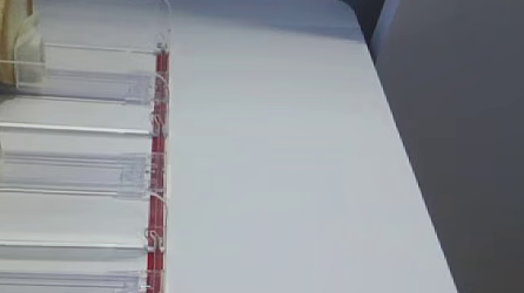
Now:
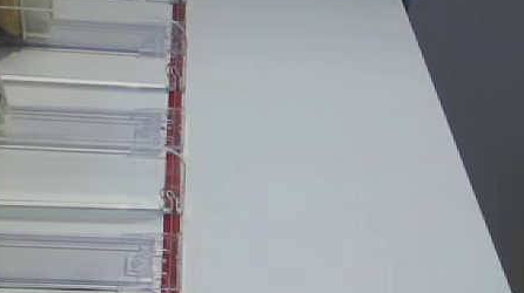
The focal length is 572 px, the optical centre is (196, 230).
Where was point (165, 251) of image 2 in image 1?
[148, 287]
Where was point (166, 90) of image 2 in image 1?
[150, 136]
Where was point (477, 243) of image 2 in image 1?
[438, 278]
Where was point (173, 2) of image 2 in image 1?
[157, 53]
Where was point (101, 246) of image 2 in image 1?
[88, 283]
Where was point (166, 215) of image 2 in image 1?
[149, 253]
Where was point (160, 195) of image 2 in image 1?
[144, 234]
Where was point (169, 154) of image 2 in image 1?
[153, 196]
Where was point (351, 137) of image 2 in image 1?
[322, 180]
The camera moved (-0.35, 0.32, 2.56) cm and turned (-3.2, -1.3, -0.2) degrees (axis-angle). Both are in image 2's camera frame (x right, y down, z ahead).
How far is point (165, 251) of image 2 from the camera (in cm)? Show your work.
Same point in image 1: (148, 287)
Lens distortion: small
With the camera's turn undone = (148, 287) rotated by (3.2, 1.3, 0.2) degrees = (161, 255)
Disparity in x = 161 - 165 = -4 px, too small to triangulate
Depth by eye ≈ 33.9 cm
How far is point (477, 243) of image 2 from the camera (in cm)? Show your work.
Same point in image 1: (438, 278)
Lens distortion: small
With the camera's turn undone = (438, 278) rotated by (3.2, 1.3, 0.2) degrees = (453, 247)
Disparity in x = 453 - 477 = -24 px
Pixels from centre = 453 - 196 = 257 px
Depth = (focal length * move right - pixels from centre * move ahead) / disparity = (572 * (-0.35) - 257 * 2.56) / (-24) = (-200.2 - 657.92) / (-24) = -858.12 / (-24) = 35.8 cm
